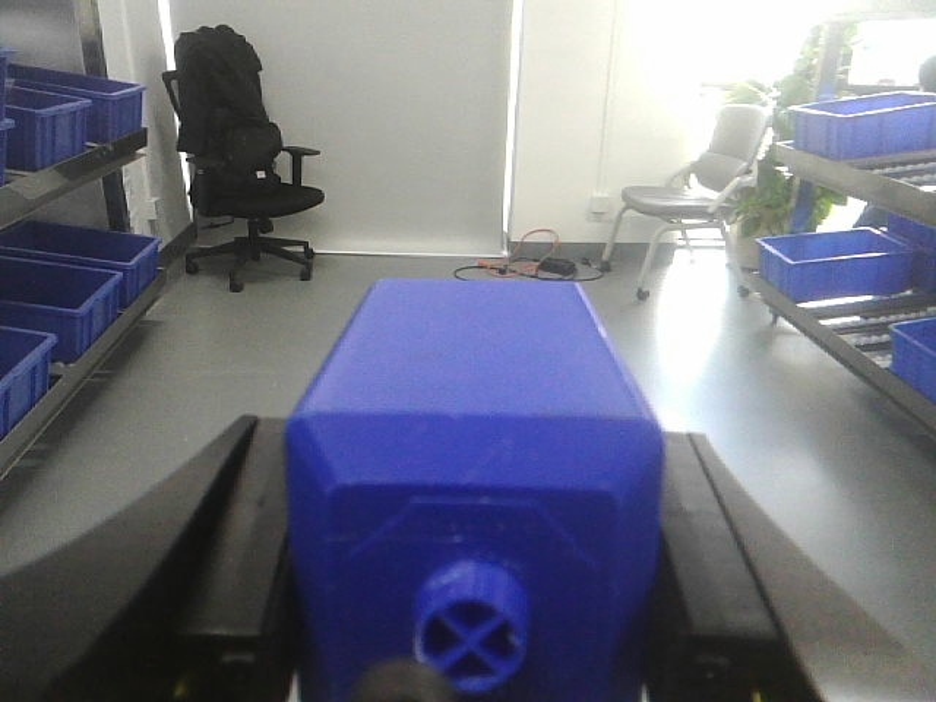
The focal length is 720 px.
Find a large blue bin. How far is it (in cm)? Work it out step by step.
Location: (476, 442)
Edges: (288, 490), (658, 490)
Apparent span = 658 - 288 = 370 px
Real span ~ 4.0 cm
Distance from the camera = focal length * real span / apparent span = 720 * 4.0 / 370 = 7.8 cm
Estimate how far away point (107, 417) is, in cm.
210.6
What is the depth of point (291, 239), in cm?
352.3
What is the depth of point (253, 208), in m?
3.193
